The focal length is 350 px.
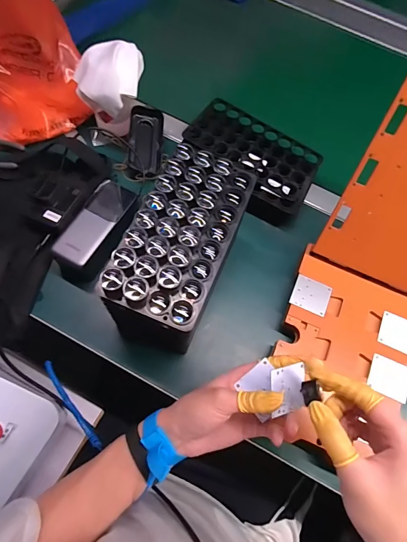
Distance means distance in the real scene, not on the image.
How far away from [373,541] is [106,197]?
44.7 centimetres

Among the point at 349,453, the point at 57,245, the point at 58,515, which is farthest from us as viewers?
the point at 57,245

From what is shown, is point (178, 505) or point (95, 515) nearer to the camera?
point (95, 515)

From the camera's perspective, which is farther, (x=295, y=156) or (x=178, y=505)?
(x=295, y=156)

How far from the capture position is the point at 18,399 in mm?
487

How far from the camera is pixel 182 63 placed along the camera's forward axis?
668 mm

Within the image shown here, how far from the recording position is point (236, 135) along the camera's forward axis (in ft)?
1.726

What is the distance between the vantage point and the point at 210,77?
671 millimetres

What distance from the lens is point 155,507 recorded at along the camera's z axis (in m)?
0.410

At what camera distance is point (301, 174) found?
19.75 inches

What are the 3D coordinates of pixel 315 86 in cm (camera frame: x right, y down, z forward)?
(22.4, -36.8, 69.5)

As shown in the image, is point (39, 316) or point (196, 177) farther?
point (39, 316)

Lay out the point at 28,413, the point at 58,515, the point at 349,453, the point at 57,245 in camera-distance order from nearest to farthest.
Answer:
the point at 349,453, the point at 58,515, the point at 57,245, the point at 28,413

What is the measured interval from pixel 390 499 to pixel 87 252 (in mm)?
388

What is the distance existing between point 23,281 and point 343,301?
1.385 feet

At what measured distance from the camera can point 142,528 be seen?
35.6 centimetres

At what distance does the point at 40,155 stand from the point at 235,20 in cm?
50.0

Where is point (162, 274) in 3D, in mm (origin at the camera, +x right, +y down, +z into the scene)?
(-39, 4, 333)

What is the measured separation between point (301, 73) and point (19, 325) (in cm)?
68.0

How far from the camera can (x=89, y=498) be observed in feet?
1.122

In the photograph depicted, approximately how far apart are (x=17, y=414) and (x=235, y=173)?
43.8 centimetres

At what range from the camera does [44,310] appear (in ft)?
1.534

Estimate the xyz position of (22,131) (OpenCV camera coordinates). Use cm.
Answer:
(-26.9, -20.8, 51.9)
